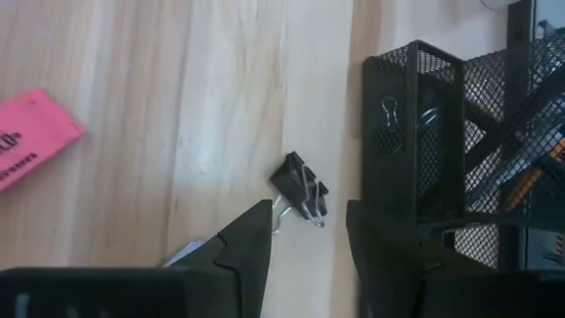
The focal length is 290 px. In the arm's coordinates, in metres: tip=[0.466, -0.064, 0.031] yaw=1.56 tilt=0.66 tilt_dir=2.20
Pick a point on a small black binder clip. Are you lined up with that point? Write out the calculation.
Small black binder clip: pixel (300, 187)
Where the gripper would land if lowered vertically: (257, 197)
Gap right in the picture ≈ 0.017 m
Gap up in the picture ≈ 0.004 m
Picture right, in the arm's axes = (cos(yaw), sin(yaw)) = (cos(1.56), sin(1.56)) = (0.011, 1.000)
Picture up, in the arm's axes = (-sin(yaw), cos(yaw)) = (-1.000, 0.011)
Move = gap right × picture right + gap up × picture up = 0.017 × (0.011, 1.000) + 0.004 × (-1.000, 0.011) = (-0.004, 0.017) m
Target = tip + move = (0.466, -0.064) + (-0.004, 0.017) = (0.462, -0.047) m
Length of the move = √((-0.004)² + 0.017²) = 0.017 m
Lined up (within 0.02 m)? 0.017 < 0.02, so yes
